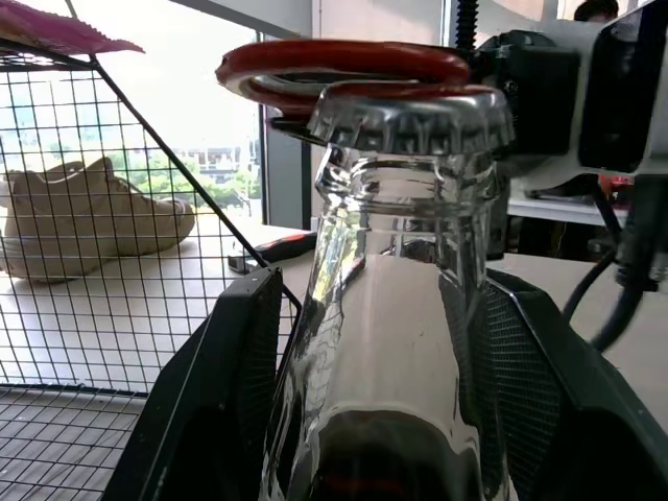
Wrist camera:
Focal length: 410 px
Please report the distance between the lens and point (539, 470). 63 mm
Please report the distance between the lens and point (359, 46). 71 mm
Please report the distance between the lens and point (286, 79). 79 mm
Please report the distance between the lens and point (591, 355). 65 mm
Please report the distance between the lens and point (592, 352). 66 mm
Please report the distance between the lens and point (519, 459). 66 mm
